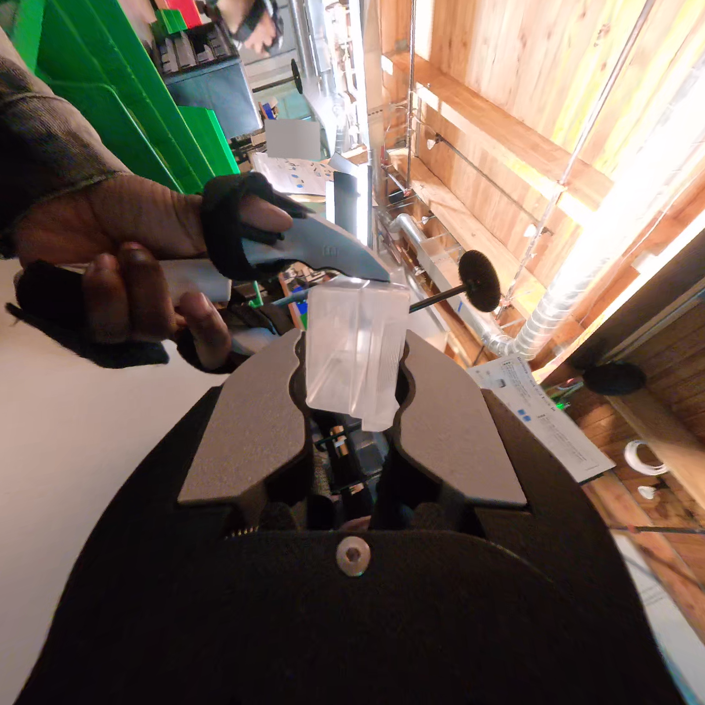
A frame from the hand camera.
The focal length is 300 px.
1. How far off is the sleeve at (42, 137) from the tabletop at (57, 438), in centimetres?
Roughly 16.4 cm.
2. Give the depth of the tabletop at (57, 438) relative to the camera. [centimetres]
The camera is 18.3 cm from the tabletop at (57, 438).
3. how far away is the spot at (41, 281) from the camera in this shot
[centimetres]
12.2 cm, roughly.
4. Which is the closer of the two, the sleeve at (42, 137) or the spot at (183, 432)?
The nearer one is the spot at (183, 432).
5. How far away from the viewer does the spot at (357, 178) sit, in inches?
Close to 32.2 in.
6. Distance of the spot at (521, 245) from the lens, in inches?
Roughly 139.1 in from the viewpoint.
